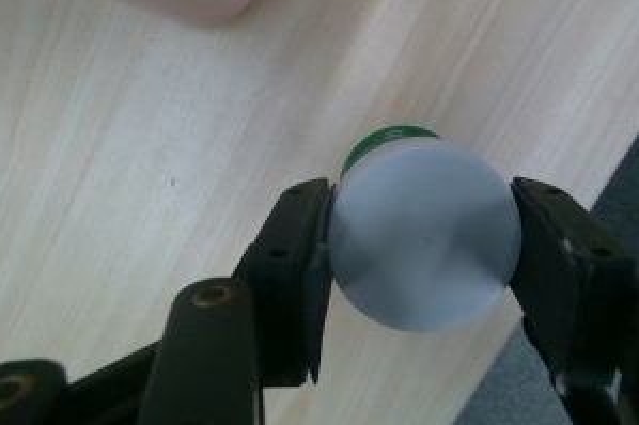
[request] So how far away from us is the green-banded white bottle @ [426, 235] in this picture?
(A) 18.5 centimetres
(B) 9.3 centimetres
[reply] B
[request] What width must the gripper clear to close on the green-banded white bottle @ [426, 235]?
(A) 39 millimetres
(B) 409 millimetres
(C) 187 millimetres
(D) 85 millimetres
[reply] A
